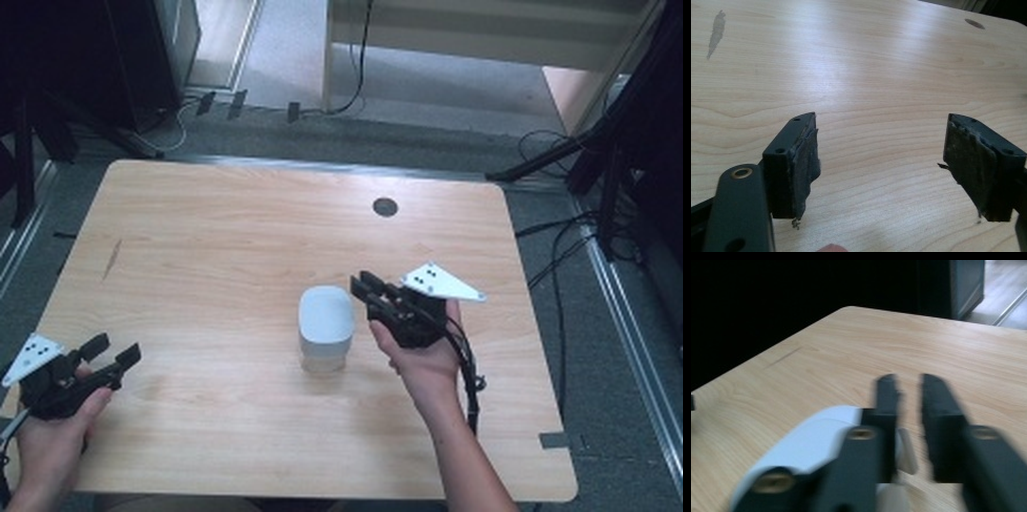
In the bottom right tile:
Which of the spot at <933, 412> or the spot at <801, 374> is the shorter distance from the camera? spot at <933, 412>
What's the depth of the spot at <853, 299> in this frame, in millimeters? 1086
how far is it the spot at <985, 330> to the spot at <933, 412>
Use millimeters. 392
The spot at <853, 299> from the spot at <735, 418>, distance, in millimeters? 831
